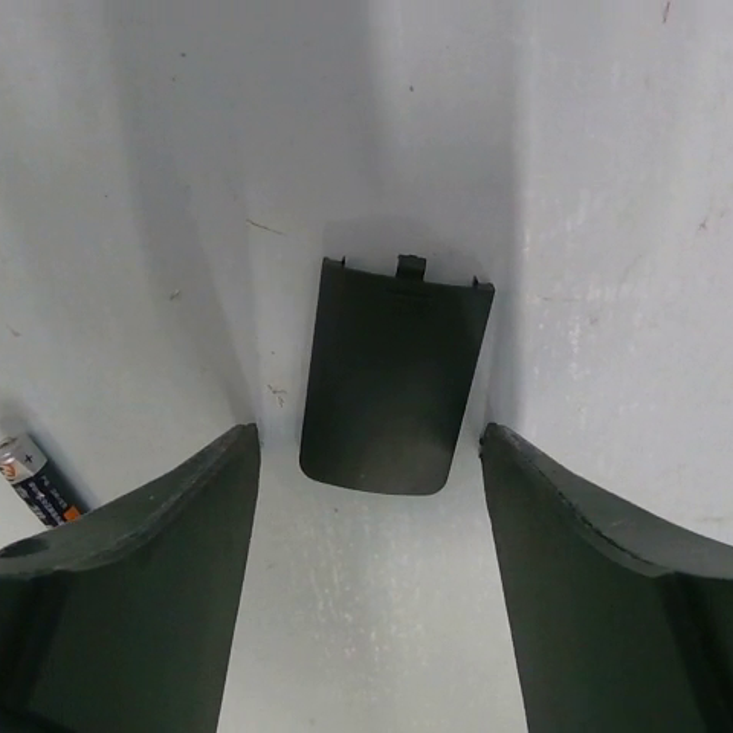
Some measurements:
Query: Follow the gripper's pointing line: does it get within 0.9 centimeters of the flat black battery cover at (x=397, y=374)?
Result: no
